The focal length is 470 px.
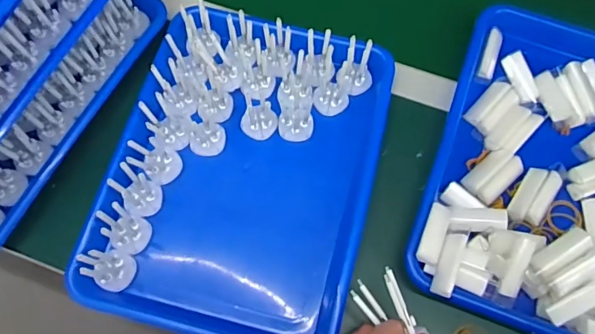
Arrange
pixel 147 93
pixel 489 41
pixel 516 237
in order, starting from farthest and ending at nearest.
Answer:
pixel 489 41 → pixel 147 93 → pixel 516 237

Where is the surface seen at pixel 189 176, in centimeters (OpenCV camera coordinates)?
(-11.0, 1.0, 47.2)

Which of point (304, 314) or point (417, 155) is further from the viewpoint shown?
point (417, 155)

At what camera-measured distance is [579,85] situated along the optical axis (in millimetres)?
483

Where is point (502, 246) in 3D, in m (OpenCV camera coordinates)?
(0.187, 0.072, 0.424)

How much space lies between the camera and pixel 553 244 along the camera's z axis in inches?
17.58

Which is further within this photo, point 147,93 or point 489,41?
point 489,41

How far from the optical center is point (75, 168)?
19.22 inches

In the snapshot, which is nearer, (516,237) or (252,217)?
(516,237)

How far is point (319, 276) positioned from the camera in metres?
0.439

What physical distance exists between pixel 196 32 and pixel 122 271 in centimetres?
24.6

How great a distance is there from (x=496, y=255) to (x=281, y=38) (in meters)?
0.300

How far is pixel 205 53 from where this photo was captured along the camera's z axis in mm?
485

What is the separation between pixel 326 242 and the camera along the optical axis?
1.479 ft

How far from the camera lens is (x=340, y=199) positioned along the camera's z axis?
18.06 inches

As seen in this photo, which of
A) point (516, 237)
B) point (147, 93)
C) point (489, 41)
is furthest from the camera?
point (489, 41)

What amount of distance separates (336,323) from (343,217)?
100mm

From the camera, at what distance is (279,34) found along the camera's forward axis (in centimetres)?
48.4

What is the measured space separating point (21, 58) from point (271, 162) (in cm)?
24.8

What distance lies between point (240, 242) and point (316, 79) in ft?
0.610

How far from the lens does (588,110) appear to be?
1.557 feet

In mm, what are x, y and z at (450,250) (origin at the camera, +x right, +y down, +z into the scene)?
(137, 75, 414)

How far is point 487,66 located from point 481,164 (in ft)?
0.378
